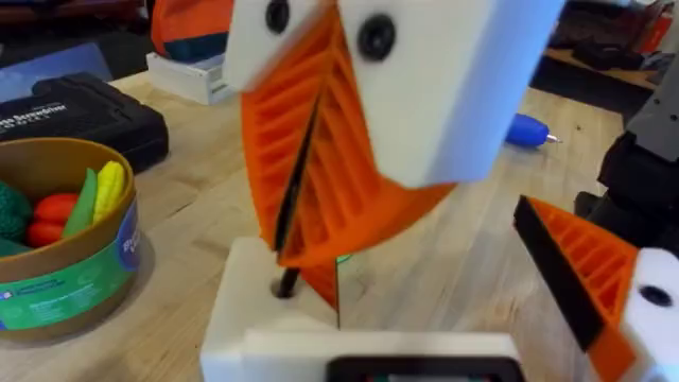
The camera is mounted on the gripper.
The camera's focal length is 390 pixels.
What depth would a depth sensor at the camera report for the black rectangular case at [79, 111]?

420 mm.

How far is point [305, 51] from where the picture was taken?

131 mm.

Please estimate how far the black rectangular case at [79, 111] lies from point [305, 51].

397 mm.

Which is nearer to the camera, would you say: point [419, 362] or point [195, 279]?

Point [419, 362].

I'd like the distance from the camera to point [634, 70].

1886 mm.

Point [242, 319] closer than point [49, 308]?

Yes.

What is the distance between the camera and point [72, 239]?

236 mm.

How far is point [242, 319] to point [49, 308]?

213 mm.

